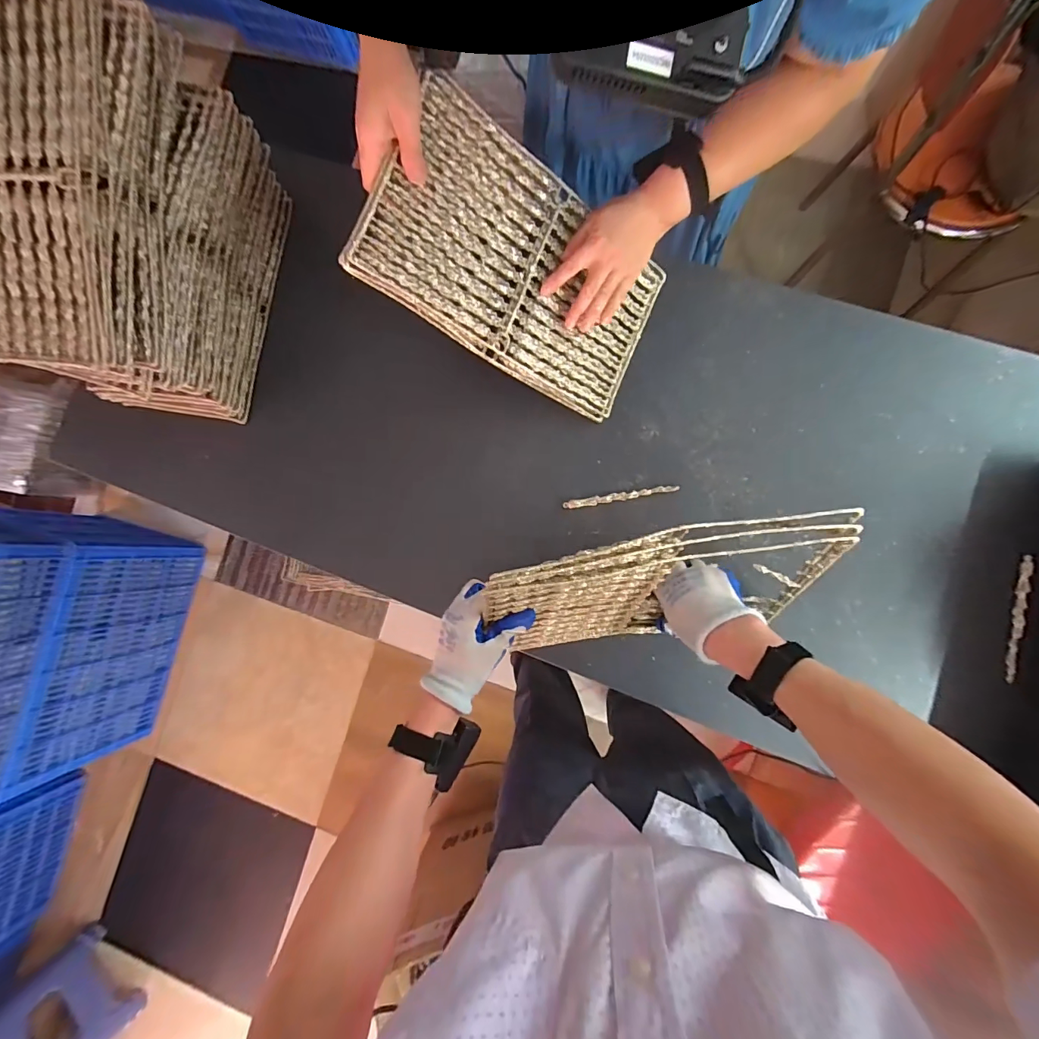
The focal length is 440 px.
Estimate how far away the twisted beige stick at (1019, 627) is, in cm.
56.1
